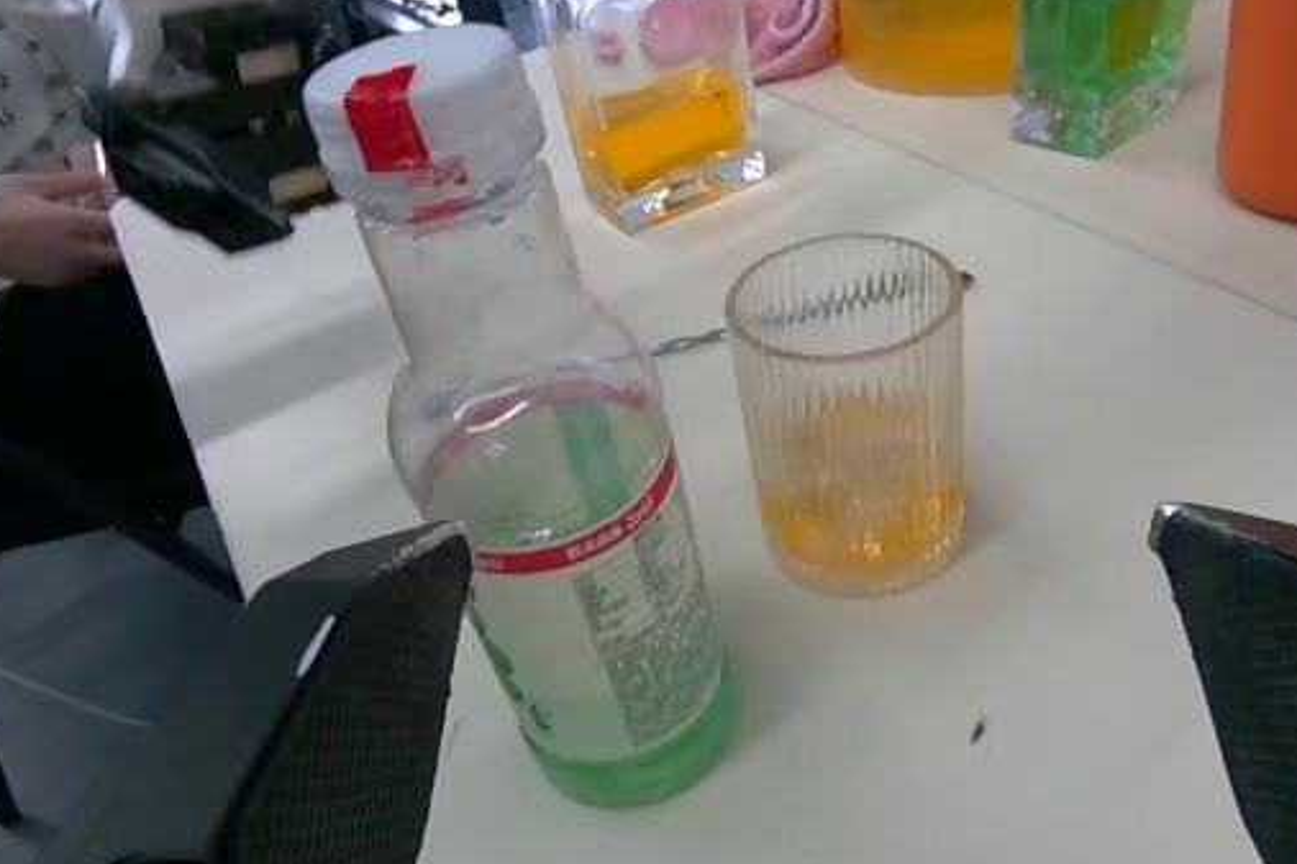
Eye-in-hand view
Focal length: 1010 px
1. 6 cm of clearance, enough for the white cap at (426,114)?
Yes
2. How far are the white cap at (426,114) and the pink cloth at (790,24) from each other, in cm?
55.9
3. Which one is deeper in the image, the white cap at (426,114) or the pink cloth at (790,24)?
pink cloth
